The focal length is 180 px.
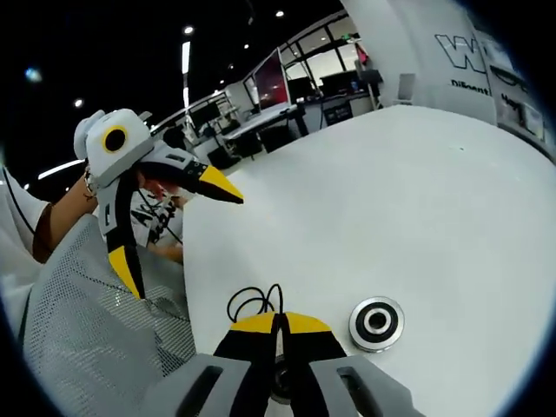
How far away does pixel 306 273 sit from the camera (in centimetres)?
17.7

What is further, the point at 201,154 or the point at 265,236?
the point at 201,154

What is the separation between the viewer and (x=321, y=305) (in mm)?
145

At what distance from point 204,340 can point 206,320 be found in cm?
2.4

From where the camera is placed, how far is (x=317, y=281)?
0.541 ft

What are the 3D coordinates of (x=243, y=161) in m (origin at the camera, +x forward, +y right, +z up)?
(3.479, -0.728, 1.205)

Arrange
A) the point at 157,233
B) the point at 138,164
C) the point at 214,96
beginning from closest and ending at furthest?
the point at 138,164
the point at 157,233
the point at 214,96

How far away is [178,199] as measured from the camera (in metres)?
0.698

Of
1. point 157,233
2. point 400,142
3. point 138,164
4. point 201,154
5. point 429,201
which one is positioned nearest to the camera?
point 138,164

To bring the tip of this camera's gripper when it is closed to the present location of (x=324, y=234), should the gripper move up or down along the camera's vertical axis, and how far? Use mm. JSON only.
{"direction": "up", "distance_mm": 47}

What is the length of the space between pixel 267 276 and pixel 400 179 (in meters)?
0.241

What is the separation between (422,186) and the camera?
0.206m

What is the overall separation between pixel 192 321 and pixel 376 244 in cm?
22.0

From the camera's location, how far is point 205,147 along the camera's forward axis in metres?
3.293

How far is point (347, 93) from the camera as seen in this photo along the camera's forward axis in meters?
1.717

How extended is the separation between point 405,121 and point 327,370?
0.720m

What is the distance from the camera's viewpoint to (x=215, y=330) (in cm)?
15.5

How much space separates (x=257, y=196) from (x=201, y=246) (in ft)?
0.453

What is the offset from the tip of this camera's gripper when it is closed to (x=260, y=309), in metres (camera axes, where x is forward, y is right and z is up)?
(0.035, -0.023, -0.022)

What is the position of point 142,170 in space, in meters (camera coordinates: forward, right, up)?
(0.157, -0.154, 0.057)

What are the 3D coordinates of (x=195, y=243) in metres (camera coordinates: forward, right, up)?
(0.295, -0.147, -0.039)

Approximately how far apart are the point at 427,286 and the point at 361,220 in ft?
0.367

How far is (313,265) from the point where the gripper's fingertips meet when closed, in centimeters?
6.6

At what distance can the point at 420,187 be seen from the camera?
0.678 feet

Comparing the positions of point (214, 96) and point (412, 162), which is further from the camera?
point (214, 96)

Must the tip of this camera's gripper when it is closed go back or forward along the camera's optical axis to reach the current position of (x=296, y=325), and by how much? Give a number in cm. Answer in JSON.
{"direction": "back", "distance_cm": 4.1}

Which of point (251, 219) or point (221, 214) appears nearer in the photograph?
point (251, 219)
